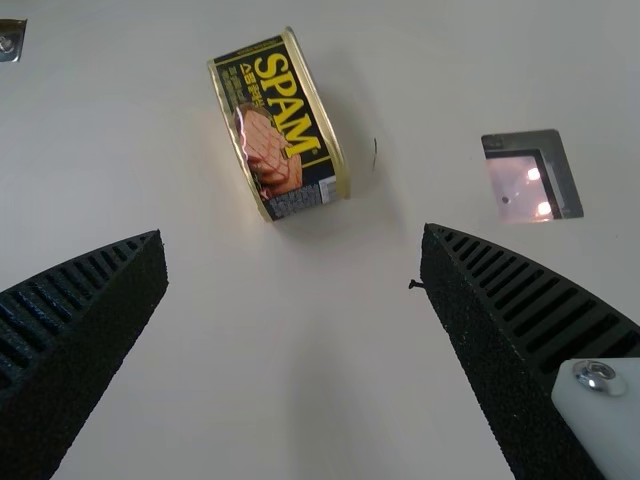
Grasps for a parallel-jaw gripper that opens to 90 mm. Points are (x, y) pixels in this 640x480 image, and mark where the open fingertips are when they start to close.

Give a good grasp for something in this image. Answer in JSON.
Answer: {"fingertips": [[218, 157], [338, 116]]}

